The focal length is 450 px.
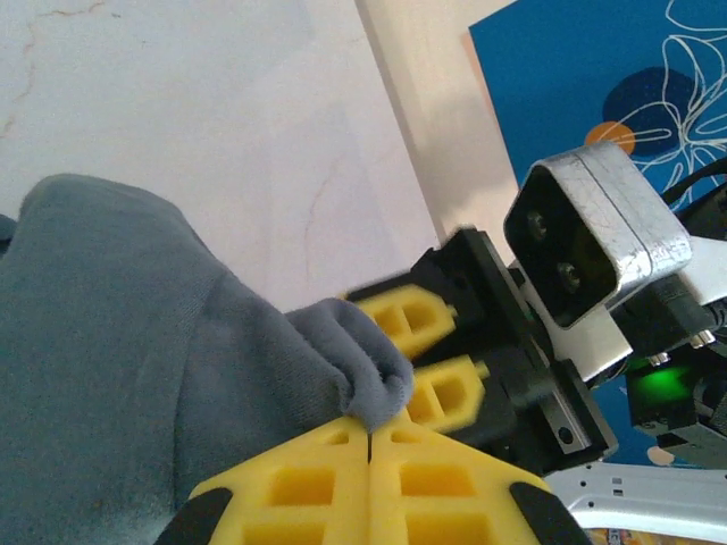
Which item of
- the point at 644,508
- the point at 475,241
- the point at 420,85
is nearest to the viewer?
the point at 475,241

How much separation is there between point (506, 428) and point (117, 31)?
0.383 metres

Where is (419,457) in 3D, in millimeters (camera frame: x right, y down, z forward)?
(9, 30, 72)

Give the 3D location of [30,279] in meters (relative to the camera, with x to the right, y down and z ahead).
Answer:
(-0.095, 0.002, 0.125)

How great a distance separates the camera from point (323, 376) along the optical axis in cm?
10.0

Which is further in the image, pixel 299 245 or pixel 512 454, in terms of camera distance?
pixel 299 245

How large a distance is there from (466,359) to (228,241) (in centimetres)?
27.9

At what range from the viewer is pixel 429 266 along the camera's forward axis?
0.555 ft

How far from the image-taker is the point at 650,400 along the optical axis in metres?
0.226

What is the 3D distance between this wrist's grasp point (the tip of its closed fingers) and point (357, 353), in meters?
0.019

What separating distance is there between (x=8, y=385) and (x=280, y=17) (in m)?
0.500

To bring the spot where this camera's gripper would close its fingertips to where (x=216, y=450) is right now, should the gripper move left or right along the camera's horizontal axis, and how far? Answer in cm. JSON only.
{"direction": "left", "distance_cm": 3.7}

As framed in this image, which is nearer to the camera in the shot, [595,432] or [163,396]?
[163,396]

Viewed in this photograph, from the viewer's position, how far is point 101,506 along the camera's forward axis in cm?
10.3

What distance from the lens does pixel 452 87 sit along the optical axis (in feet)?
2.251

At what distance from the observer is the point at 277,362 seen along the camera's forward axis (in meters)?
0.108

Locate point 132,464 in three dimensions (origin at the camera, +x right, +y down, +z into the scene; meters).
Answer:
(-0.055, 0.046, 0.106)

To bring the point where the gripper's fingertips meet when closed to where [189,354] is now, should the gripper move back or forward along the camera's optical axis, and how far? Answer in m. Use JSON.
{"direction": "forward", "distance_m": 0.022}

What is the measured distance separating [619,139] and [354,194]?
371 millimetres

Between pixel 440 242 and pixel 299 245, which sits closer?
pixel 299 245

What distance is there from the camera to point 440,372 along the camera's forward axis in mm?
146

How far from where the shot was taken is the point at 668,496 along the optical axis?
391mm

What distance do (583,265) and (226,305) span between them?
0.319 ft

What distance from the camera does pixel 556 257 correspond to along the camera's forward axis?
12.9 cm

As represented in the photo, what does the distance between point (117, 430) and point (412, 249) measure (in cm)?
54.7

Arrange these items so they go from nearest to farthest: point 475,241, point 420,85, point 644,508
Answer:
point 475,241 < point 644,508 < point 420,85

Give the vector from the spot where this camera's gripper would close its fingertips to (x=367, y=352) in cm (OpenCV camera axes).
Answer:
(-0.1, -1.5, 1.4)
